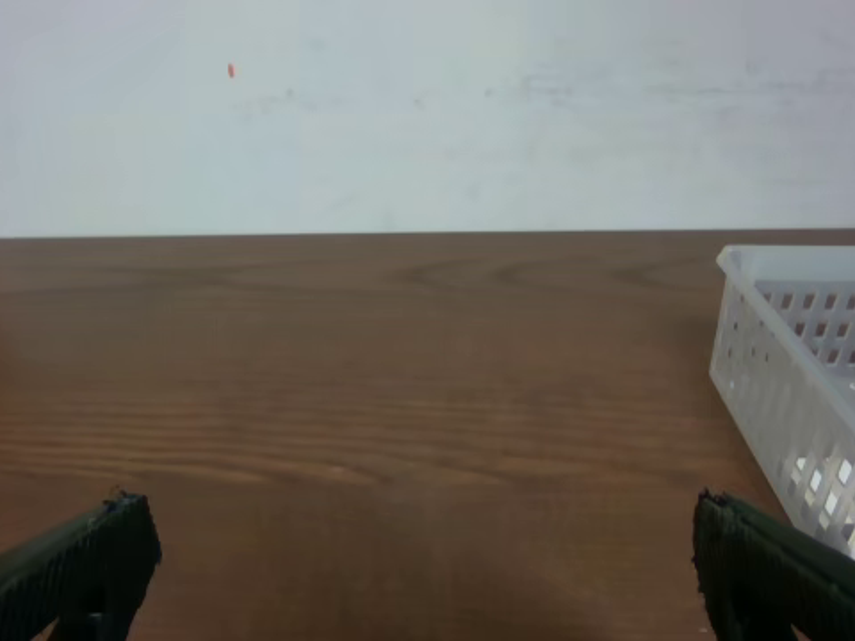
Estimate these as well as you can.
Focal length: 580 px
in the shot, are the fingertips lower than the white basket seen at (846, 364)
Yes.
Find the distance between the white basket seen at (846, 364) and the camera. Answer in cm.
38.0 cm.
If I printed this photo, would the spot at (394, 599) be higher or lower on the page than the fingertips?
Lower.
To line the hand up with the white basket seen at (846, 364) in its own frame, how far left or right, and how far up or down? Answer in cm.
Right: 28.5 cm, down: 12.1 cm.
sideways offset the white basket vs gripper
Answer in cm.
Right: 28.5 cm.
